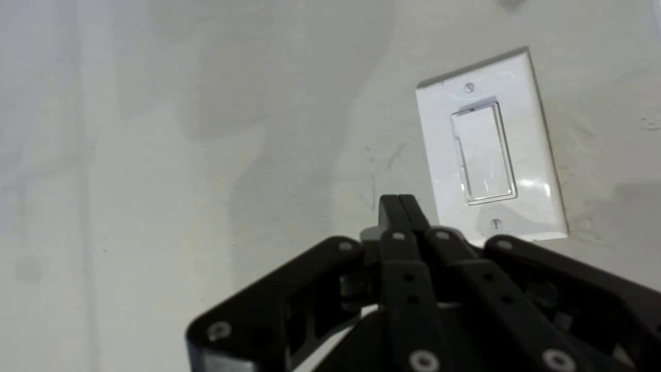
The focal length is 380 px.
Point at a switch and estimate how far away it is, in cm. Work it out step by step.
Position in the image: (483, 156)
Edge pixels: (473, 108), (490, 201)
Apparent span = sqrt((490 - 473)^2 + (201 - 108)^2) = 95 px
Real span ≈ 6.6 cm
Distance = focal length * real span / apparent span = 380 * 6.6 / 95 = 26.4 cm
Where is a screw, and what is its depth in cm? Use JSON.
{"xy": [556, 355], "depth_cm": 7.0}
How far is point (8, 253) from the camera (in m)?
0.663
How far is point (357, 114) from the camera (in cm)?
32.2
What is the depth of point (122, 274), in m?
0.492
